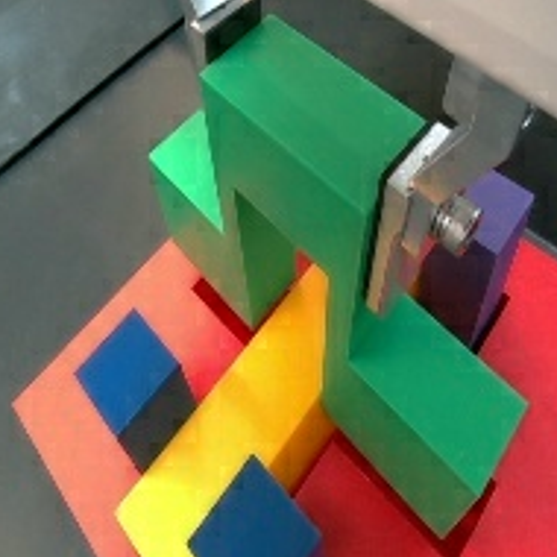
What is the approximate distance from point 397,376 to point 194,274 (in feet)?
0.460

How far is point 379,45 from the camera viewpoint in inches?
15.48

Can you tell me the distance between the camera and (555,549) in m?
0.173

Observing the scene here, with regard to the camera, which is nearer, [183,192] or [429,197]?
[429,197]

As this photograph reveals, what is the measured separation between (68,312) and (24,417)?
0.105 meters

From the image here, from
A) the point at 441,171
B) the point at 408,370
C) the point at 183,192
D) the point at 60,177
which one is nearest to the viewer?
the point at 441,171

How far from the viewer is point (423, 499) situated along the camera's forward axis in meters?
0.165

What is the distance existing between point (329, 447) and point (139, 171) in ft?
0.857

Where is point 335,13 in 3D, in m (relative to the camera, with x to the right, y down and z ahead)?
(0.052, -0.179, 0.417)

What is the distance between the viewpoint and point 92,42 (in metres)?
0.443

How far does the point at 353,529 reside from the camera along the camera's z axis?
186 mm

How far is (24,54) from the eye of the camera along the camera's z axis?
418mm

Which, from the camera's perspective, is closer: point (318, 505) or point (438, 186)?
point (438, 186)

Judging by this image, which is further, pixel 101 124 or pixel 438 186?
pixel 101 124

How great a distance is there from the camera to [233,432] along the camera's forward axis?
0.182 metres

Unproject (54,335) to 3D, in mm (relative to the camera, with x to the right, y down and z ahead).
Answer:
(-157, 30, 318)

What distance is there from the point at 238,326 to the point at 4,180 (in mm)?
265

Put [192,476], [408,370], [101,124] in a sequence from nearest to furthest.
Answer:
1. [408,370]
2. [192,476]
3. [101,124]

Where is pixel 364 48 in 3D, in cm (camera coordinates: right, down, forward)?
(7.6, -15.1, 40.6)

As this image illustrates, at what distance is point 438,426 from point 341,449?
71 mm

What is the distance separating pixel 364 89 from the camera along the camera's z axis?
13.3 centimetres

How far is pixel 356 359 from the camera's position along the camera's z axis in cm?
15.7

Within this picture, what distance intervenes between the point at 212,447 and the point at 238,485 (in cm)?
3.8
